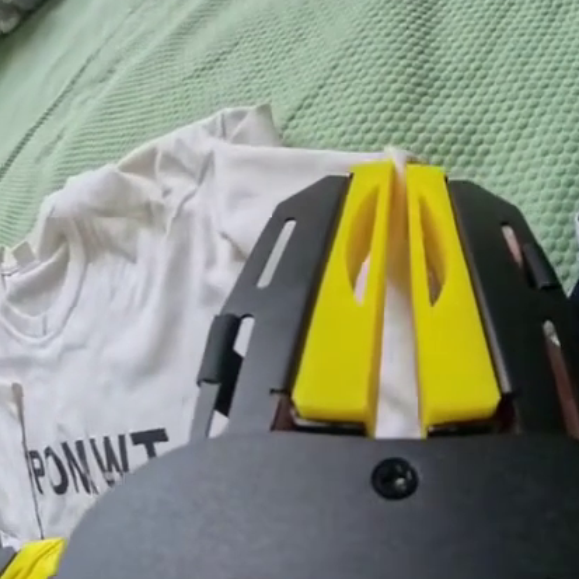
From where the picture was taken, pixel (222,76) is about 0.328 m away.
Between pixel (349,96) and pixel (415,28), the distance is 0.079 m.
Pixel (415,28) has a depth from the camera of 0.238 m.
The estimated distance from pixel (372,6) to pixel (160,418) is 0.362 m.
The camera sees pixel (244,24) at a depth of 0.330 m.
Measured from the camera, the closer of pixel (335,133) and pixel (160,418) is pixel (335,133).
Along the camera's viewing axis, pixel (349,96) is 0.249 m out.
